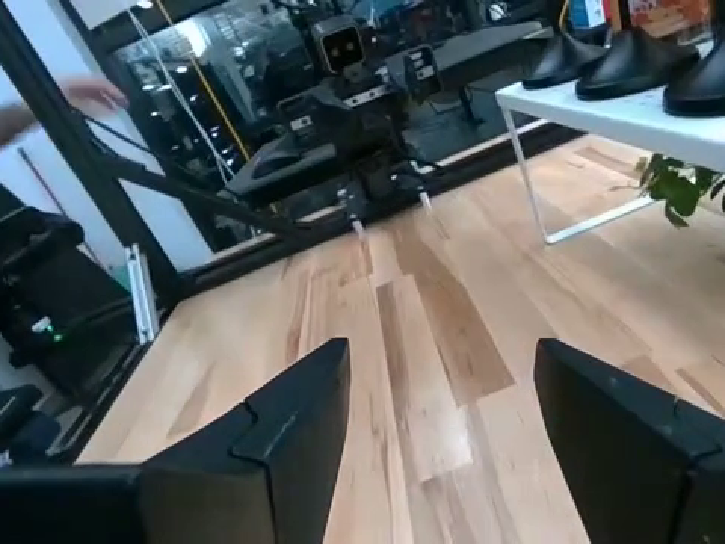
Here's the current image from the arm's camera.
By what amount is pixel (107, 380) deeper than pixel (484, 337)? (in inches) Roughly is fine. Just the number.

9

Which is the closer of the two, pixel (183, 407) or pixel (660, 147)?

pixel (660, 147)

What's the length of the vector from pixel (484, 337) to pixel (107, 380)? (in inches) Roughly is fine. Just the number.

19

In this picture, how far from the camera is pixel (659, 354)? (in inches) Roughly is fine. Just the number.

12

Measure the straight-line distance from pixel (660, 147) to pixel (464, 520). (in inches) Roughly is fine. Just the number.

9

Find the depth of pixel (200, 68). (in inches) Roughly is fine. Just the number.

110

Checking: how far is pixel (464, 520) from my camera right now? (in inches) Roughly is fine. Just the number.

10

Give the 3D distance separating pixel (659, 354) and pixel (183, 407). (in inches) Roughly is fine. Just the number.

17

